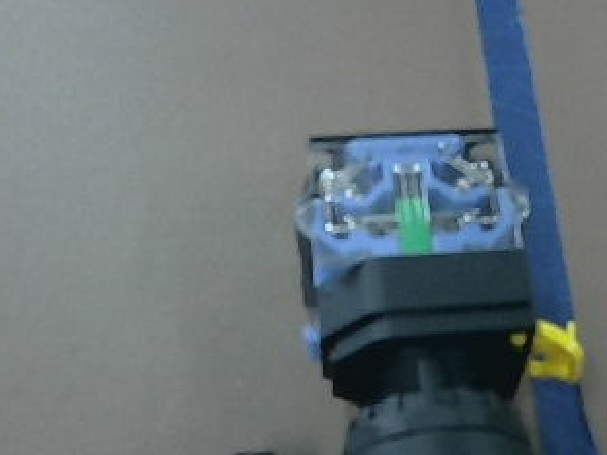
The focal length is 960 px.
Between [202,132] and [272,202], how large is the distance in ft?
0.073

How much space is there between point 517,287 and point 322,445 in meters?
0.044

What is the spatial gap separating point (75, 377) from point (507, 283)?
0.252 ft

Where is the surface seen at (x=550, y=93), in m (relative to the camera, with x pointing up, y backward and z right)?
(0.028, -0.200, 0.052)

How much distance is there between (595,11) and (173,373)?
0.122m

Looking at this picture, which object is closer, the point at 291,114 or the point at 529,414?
the point at 529,414

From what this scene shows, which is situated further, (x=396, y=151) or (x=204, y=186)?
(x=204, y=186)

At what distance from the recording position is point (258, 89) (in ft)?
0.667

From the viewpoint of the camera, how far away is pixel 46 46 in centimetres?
21.1

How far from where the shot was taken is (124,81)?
0.674ft

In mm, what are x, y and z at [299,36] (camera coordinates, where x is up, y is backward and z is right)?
(41, -211, -1)

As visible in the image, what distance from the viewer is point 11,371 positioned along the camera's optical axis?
17.1 centimetres

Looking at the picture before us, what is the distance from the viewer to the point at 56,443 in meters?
0.164

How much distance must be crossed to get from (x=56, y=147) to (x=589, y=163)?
106 millimetres

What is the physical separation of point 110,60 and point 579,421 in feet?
0.395

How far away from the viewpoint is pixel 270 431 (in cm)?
16.4

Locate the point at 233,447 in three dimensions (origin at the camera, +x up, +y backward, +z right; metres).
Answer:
(-0.037, -0.162, -0.012)

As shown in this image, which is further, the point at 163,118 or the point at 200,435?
the point at 163,118

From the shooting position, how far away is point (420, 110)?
0.199 m

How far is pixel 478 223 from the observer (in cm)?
15.3

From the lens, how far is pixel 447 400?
5.40 inches
